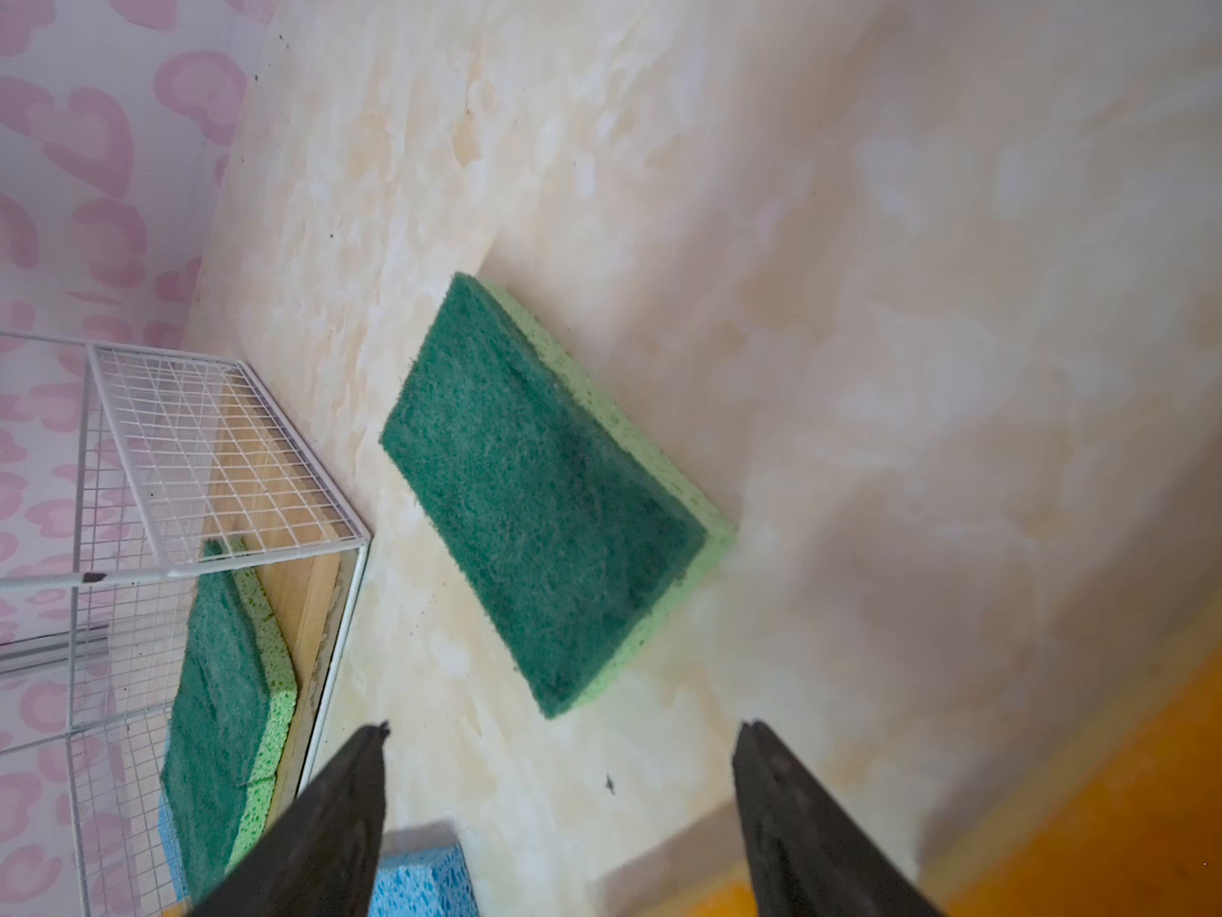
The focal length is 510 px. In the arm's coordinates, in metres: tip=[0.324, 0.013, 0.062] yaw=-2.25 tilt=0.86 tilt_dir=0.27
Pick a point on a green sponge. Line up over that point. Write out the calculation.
Green sponge: pixel (584, 536)
Spot straight below the gripper: (699, 661)
Offset right in the picture ≈ -0.019 m
Offset up in the picture ≈ 0.033 m
Picture right, in the arm's axes = (cos(yaw), sin(yaw)) = (cos(-2.25), sin(-2.25)) = (-0.628, -0.778)
Picture up, in the arm's axes = (-sin(yaw), cos(yaw)) = (0.778, -0.628)
Move = offset right × picture right + offset up × picture up = -0.019 × (-0.628, -0.778) + 0.033 × (0.778, -0.628) = (0.038, -0.006) m
Goal = tip + move = (0.324, 0.013) + (0.038, -0.006) = (0.362, 0.007) m
Length of the move = √(0.038² + (-0.006)²) = 0.038 m
Lined up to begin with (within 0.02 m)? 0.038 ≥ 0.02, so no
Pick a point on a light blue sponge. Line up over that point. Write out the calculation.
Light blue sponge: pixel (421, 883)
Spot straight below the gripper: (699, 661)
Offset right in the picture ≈ -0.106 m
Offset up in the picture ≈ -0.101 m
Picture right, in the arm's axes = (cos(yaw), sin(yaw)) = (cos(-2.25), sin(-2.25)) = (-0.628, -0.778)
Picture up, in the arm's axes = (-sin(yaw), cos(yaw)) = (0.778, -0.628)
Move = offset right × picture right + offset up × picture up = -0.106 × (-0.628, -0.778) + (-0.101) × (0.778, -0.628) = (-0.012, 0.146) m
Goal = tip + move = (0.324, 0.013) + (-0.012, 0.146) = (0.312, 0.159) m
Length of the move = √((-0.012)² + 0.146²) = 0.146 m
Lined up to begin with (within 0.02 m)? 0.146 ≥ 0.02, so no
